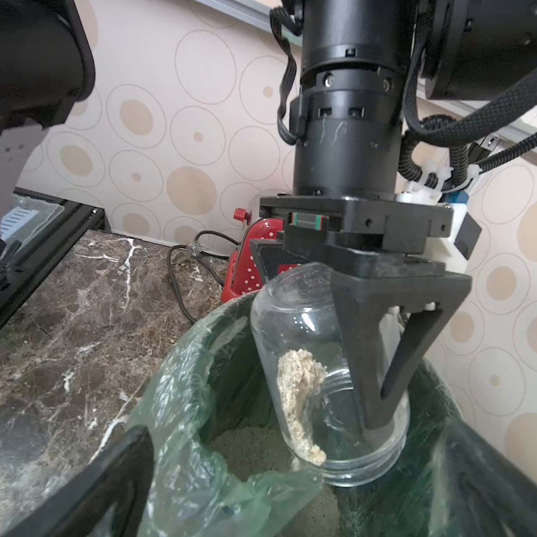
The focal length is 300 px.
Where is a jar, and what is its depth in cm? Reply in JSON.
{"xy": [353, 452], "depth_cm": 16.4}
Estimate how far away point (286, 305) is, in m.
0.151
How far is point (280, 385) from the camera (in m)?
0.159
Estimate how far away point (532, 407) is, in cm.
44.9
